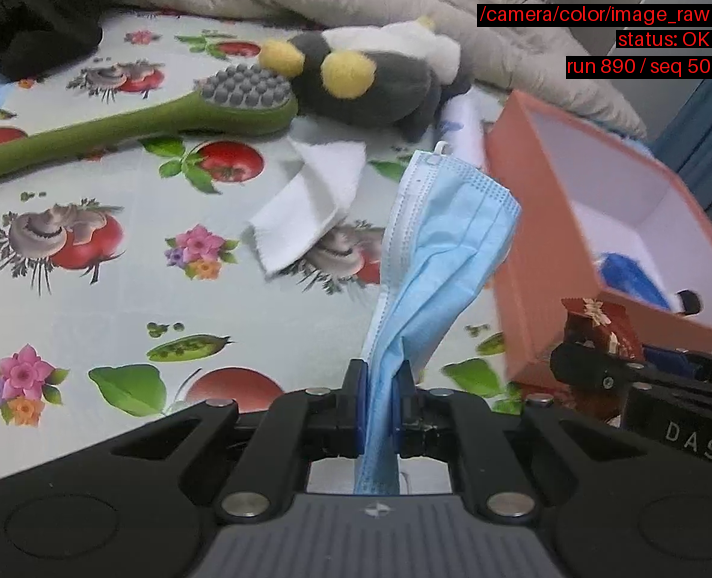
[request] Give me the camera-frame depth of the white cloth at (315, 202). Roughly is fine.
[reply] About 0.40m
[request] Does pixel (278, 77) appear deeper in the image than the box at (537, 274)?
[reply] Yes
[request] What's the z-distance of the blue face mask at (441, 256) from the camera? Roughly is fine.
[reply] About 0.18m
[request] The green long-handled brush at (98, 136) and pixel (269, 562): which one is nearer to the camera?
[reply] Pixel (269, 562)
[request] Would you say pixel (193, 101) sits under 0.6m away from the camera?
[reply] Yes
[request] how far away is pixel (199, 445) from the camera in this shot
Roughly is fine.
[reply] About 0.08m
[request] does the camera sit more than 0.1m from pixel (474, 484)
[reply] No
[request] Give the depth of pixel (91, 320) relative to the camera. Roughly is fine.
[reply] About 0.27m
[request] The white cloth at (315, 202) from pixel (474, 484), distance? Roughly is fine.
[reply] About 0.35m
